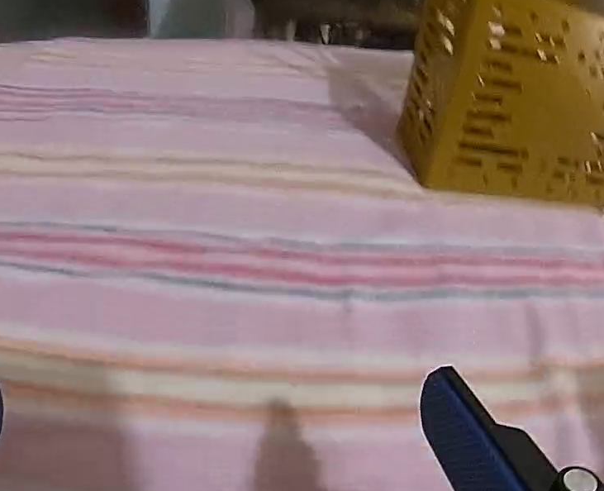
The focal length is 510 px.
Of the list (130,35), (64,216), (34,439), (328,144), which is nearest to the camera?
(34,439)

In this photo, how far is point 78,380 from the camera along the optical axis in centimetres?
17.2

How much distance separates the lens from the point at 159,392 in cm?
17.6

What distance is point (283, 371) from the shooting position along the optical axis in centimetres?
19.4

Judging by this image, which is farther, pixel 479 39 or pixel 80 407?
pixel 479 39

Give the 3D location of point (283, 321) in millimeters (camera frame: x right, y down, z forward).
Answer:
(-7, 32, 212)

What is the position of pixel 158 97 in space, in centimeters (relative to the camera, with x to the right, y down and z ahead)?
(-9.8, -10.4, 33.7)

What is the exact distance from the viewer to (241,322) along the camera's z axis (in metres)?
0.208

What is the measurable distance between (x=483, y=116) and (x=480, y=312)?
11.5 centimetres

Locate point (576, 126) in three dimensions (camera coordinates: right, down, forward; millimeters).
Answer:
(175, -71, 282)

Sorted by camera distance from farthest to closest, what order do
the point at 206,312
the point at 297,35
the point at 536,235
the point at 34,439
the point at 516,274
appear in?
the point at 297,35, the point at 536,235, the point at 516,274, the point at 206,312, the point at 34,439

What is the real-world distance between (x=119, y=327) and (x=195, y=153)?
0.432 feet

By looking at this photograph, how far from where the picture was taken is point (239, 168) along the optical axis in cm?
28.7

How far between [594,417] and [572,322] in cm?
5.5

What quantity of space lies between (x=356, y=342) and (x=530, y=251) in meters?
0.129

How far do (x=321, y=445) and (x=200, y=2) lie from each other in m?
1.518

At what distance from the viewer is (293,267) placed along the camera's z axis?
23.6 centimetres

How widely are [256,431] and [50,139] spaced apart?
0.724ft

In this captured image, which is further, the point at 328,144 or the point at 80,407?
the point at 328,144

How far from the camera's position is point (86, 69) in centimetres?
35.7

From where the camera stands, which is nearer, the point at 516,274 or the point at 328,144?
the point at 516,274

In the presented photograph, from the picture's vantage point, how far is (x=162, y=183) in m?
0.266

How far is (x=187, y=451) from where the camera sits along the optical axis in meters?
0.161
